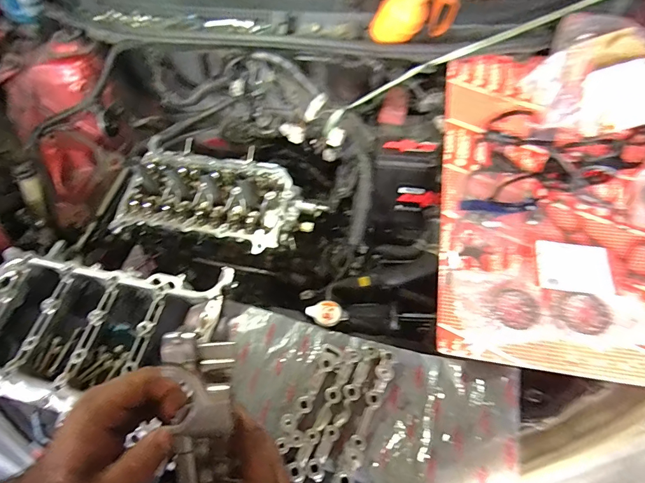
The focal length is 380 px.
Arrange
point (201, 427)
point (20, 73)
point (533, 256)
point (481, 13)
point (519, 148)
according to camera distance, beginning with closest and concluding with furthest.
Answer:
point (201, 427) → point (533, 256) → point (519, 148) → point (481, 13) → point (20, 73)

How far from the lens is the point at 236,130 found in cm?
118.2

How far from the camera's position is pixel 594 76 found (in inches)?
24.33

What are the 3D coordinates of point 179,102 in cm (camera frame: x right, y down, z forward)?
(-38.4, -36.9, 98.3)

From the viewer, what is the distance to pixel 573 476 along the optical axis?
18.63 inches

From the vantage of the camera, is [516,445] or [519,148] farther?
[519,148]

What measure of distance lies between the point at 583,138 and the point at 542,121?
0.062m

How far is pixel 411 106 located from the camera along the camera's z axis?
73.8cm

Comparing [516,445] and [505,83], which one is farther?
[505,83]

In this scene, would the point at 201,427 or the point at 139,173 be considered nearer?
the point at 201,427

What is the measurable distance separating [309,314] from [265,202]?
33.8cm

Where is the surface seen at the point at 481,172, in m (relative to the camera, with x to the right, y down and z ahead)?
(0.242, -0.107, 0.629)

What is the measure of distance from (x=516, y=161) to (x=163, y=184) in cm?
72.9

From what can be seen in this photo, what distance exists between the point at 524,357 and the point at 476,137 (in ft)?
1.143

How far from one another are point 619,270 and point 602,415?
0.188 m

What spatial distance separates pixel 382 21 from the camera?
0.681m

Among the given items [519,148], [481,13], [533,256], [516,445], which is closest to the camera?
[516,445]

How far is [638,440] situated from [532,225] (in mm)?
283

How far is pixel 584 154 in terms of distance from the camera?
63.0 centimetres

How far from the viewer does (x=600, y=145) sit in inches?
24.82

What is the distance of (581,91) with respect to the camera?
0.624 metres

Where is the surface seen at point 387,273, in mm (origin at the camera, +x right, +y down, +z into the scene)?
(121, 63, 755)

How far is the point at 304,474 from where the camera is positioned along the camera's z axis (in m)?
0.475
